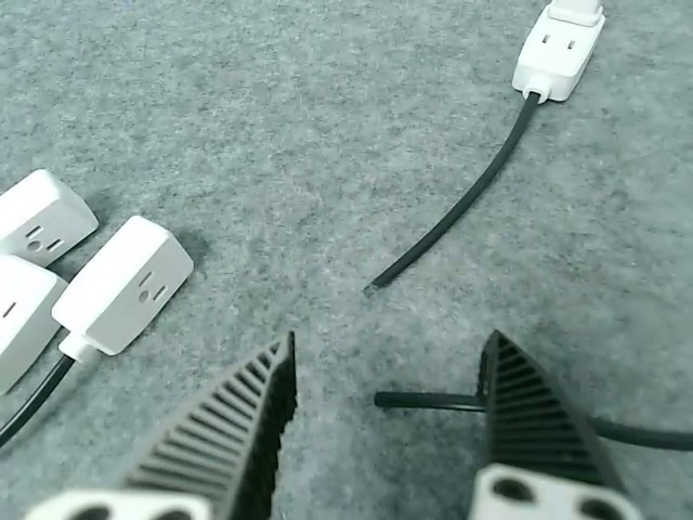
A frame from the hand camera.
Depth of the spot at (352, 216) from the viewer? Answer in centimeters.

20.6 cm.

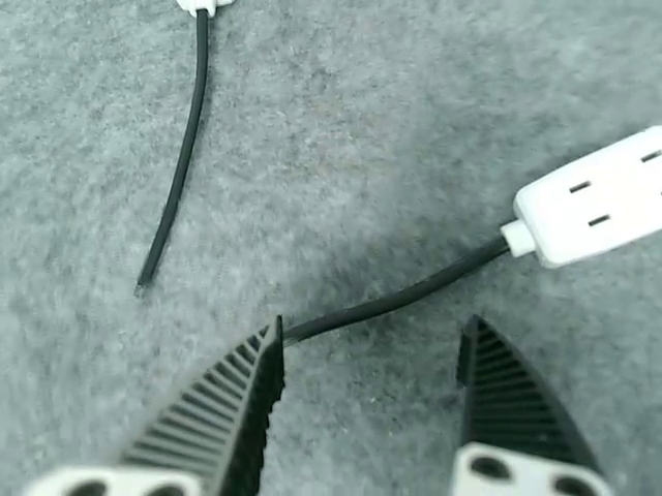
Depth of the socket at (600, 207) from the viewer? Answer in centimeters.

13.5 cm.

